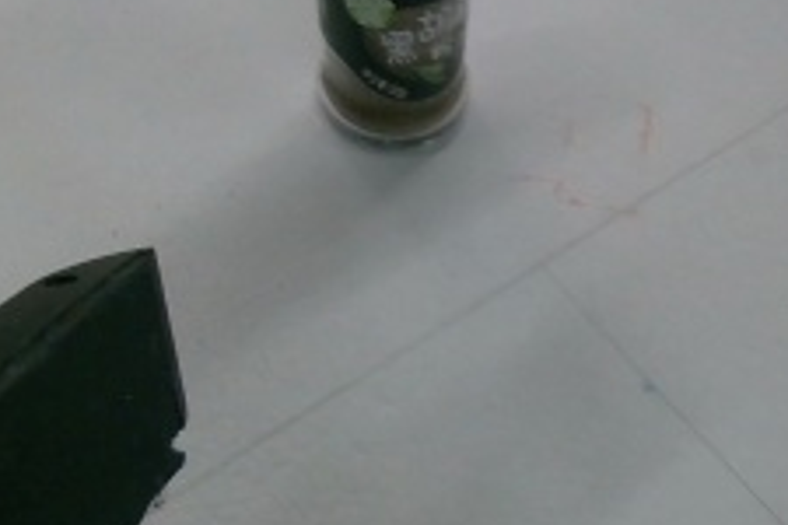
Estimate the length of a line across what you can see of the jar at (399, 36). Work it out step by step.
True span ~ 3.4 cm
Edge pixels: (323, 36), (464, 36)
Span in the image = 464 - 323 = 141 px
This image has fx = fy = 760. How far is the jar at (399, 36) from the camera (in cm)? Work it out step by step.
Distance = focal length * true span / span in the image = 760 * 3.4 / 141 = 18.3 cm
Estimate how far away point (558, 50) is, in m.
0.234
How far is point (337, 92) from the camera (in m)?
0.199
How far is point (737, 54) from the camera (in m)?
0.244
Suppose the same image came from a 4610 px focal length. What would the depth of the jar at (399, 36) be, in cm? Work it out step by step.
Distance = focal length * true span / span in the image = 4610 * 3.4 / 141 = 111.2 cm
